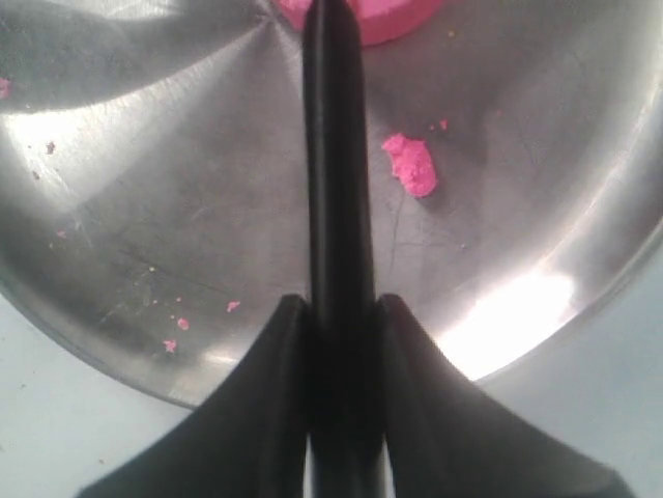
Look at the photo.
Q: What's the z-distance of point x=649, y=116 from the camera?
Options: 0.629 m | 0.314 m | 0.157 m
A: 0.157 m
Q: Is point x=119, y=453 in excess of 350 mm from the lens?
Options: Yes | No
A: No
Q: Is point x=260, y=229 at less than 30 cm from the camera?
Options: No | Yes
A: Yes
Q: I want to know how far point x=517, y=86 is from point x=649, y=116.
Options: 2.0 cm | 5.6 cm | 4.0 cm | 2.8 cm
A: 4.0 cm
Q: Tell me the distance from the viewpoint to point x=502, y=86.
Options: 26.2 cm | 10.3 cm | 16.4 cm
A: 16.4 cm
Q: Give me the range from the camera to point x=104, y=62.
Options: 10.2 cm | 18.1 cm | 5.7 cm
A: 18.1 cm
